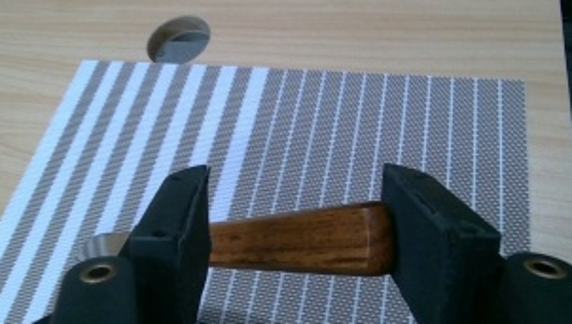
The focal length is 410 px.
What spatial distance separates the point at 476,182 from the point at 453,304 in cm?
16.3

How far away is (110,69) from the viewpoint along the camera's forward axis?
0.300 m

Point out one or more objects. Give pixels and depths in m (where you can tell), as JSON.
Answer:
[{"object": "knife handle", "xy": [296, 241]}, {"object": "placemat", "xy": [285, 120], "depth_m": 0.257}]

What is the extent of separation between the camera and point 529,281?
66 mm

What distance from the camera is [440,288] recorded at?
7.5 cm

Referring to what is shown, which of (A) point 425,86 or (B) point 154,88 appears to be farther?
(B) point 154,88

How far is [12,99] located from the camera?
302 millimetres

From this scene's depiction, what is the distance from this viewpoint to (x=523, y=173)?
22.1 centimetres

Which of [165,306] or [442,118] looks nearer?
[165,306]

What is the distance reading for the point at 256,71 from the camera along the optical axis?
0.915ft

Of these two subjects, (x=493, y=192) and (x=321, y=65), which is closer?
(x=493, y=192)

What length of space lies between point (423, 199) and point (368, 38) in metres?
0.215

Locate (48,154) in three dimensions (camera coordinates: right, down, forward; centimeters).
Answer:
(-16.3, -0.5, 27.0)

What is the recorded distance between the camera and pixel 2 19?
1.149 ft

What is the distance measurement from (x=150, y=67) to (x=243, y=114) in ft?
0.286

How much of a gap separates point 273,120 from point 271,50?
58 millimetres

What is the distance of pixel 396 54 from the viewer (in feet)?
0.881

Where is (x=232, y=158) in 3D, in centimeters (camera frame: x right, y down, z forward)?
(-3.3, -0.2, 24.9)
